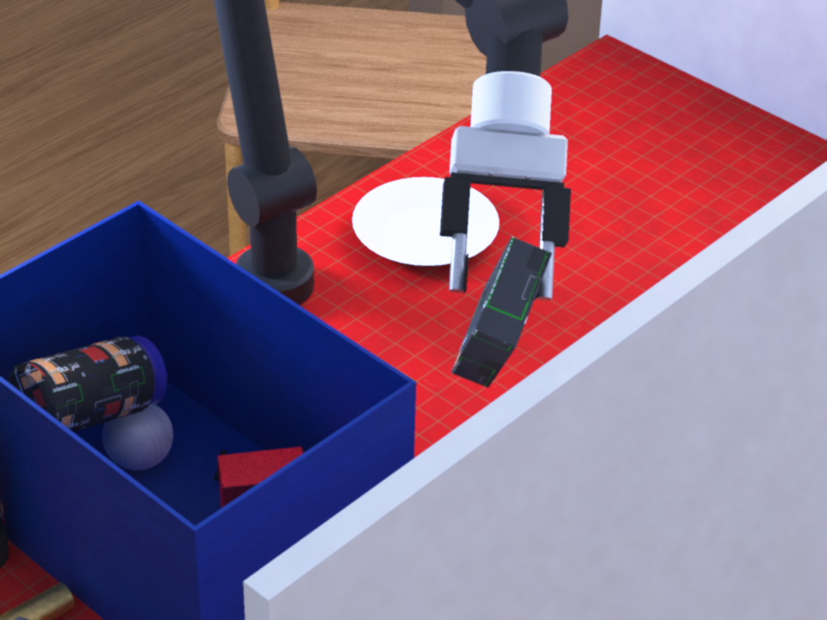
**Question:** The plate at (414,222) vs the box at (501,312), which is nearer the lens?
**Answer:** the box

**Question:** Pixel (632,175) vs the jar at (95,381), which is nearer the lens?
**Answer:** the jar at (95,381)

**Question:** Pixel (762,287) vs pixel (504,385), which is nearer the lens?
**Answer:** pixel (762,287)

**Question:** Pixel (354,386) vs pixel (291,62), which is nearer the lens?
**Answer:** pixel (354,386)

